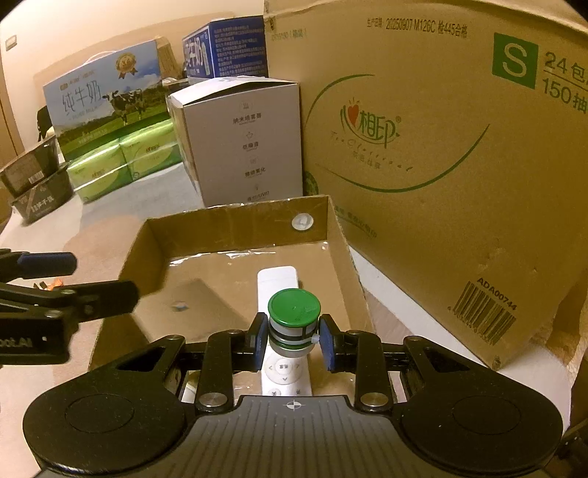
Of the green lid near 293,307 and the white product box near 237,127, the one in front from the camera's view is the green lid.
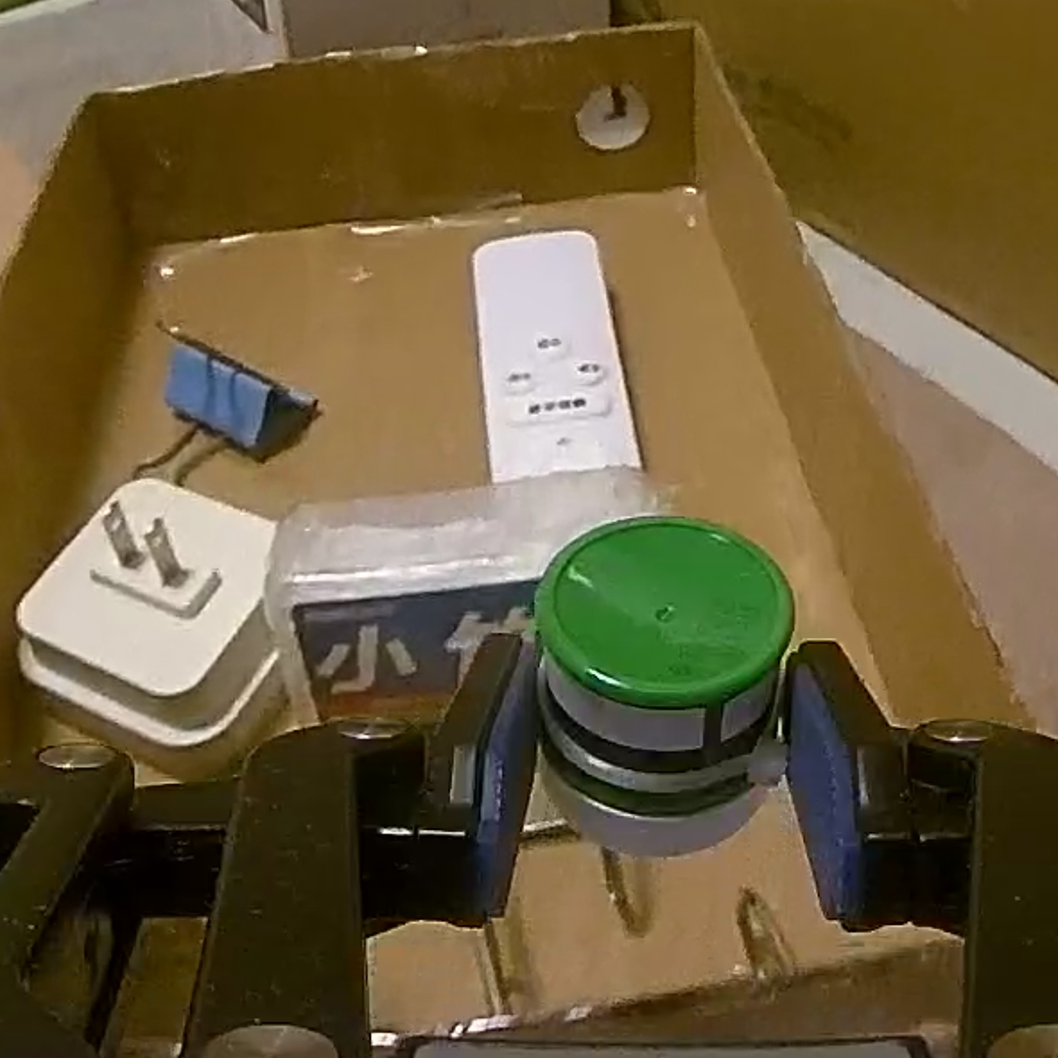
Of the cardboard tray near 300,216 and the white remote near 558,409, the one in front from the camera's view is the white remote.
